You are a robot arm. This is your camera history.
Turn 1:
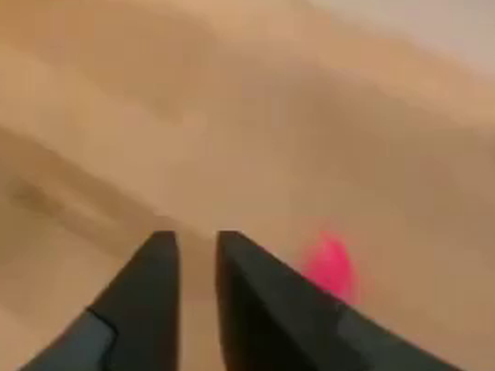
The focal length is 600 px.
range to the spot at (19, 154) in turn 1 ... 0.215 metres
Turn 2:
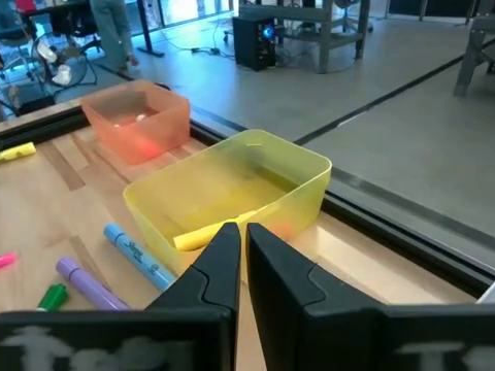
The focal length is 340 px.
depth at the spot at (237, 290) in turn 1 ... 0.091 metres
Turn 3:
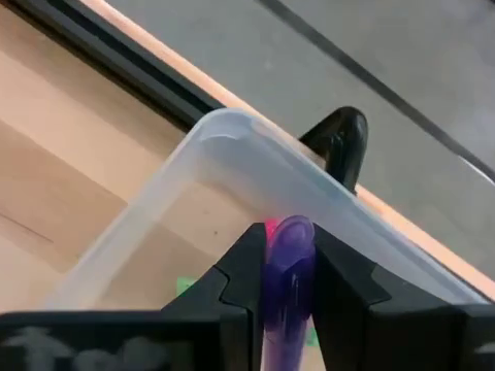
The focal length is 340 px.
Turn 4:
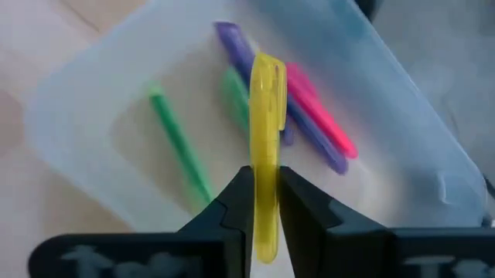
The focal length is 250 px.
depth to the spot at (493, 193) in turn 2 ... 1.686 metres
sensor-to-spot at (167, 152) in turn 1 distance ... 0.210 metres
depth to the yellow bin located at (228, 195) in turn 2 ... 0.416 metres
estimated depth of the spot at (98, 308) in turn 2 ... 0.290 metres
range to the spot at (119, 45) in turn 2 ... 3.400 metres
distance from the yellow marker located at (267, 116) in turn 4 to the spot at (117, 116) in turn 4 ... 0.086 metres
